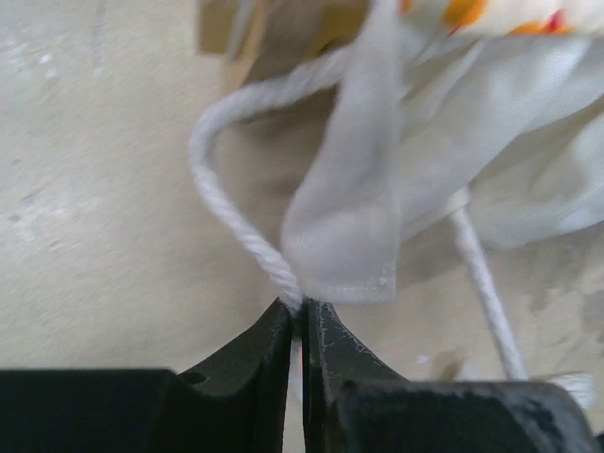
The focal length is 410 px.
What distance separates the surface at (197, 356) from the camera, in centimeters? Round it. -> Roughly 18 cm from the viewpoint.
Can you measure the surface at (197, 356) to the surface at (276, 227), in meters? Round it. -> Looks like 0.06 m.
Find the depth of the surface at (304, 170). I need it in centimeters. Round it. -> I'd say 18 cm.
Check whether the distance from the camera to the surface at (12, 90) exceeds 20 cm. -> no
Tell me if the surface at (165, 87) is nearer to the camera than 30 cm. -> yes
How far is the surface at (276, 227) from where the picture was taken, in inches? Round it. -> Around 7 in.
